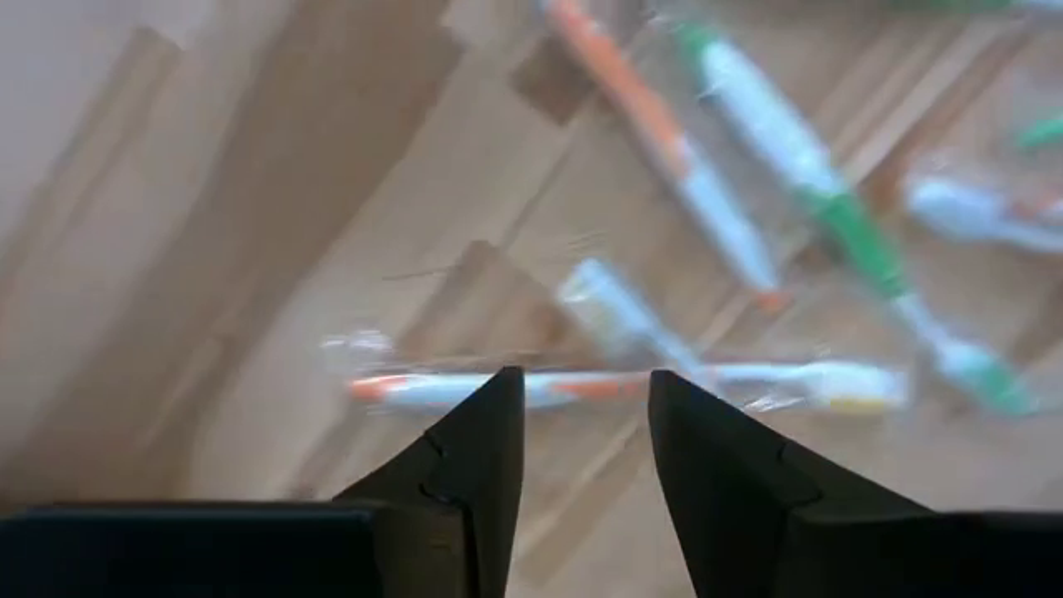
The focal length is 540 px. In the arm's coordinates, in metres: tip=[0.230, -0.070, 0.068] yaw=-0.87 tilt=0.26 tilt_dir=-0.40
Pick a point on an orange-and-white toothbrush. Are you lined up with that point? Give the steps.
Orange-and-white toothbrush: at (681, 160)
Spot straight below the gripper: (518, 315)
Gap right in the image ≈ 0.052 m
Gap up in the image ≈ 0.049 m
Image right, in the arm's axes = (cos(yaw), sin(yaw)) = (cos(-0.87), sin(-0.87)) = (0.645, -0.764)
Image up, in the arm's axes = (-sin(yaw), cos(yaw)) = (0.764, 0.645)
Move = gap right × image right + gap up × image up = 0.052 × (0.645, -0.764) + 0.049 × (0.764, 0.645) = (0.071, -0.008) m
Target = tip + move = (0.230, -0.070) + (0.071, -0.008) = (0.301, -0.078) m
Distance to move = √(0.071² + (-0.008)²) = 0.071 m
Lined up (within 0.02 m)? 0.071 ≥ 0.02, so no
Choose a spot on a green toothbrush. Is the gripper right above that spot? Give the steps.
Green toothbrush: at (758, 110)
Spot straight below the gripper: (518, 315)
Gap right in the image ≈ 0.076 m
Gap up in the image ≈ 0.064 m
Image right, in the arm's axes = (cos(yaw), sin(yaw)) = (cos(-0.87), sin(-0.87)) = (0.645, -0.764)
Image up, in the arm's axes = (-sin(yaw), cos(yaw)) = (0.764, 0.645)
Move = gap right × image right + gap up × image up = 0.076 × (0.645, -0.764) + 0.064 × (0.764, 0.645) = (0.098, -0.017) m
Target = tip + move = (0.230, -0.070) + (0.098, -0.017) = (0.328, -0.087) m
Distance to move = √(0.098² + (-0.017)²) = 0.099 m
Lined up (within 0.02 m)? 0.099 ≥ 0.02, so no
